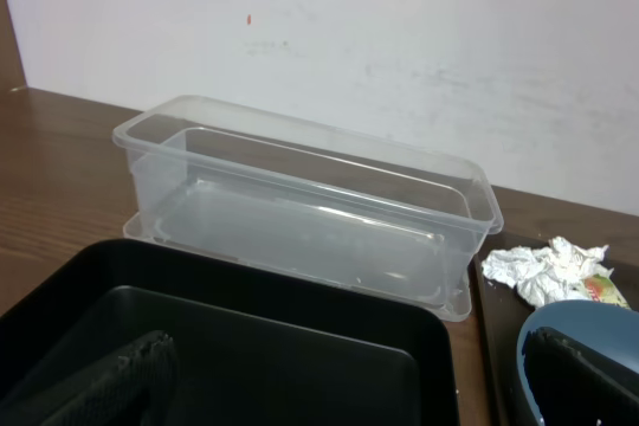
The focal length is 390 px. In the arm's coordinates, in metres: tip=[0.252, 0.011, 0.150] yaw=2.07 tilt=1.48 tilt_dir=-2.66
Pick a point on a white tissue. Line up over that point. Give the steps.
White tissue: at (547, 271)
Going straight down, the gripper lands: below the picture
Gap right in the picture: about 0.243 m
Gap up in the picture: about 0.250 m
Picture right, in the arm's axes = (cos(yaw), sin(yaw)) = (cos(2.07), sin(2.07)) = (-0.479, 0.878)
Picture up, in the arm's axes = (-sin(yaw), cos(yaw)) = (-0.878, -0.479)
Move = gap right * picture right + gap up * picture up = 0.243 * (-0.479, 0.878) + 0.250 * (-0.878, -0.479) = (-0.336, 0.094) m
New position = tip + move = (0.252, 0.011) + (-0.336, 0.094) = (-0.084, 0.105) m
Distance to move = sqrt((-0.336)^2 + 0.094^2) = 0.349 m
Already lined up (within 0.02 m)? 0.349 >= 0.02, so no
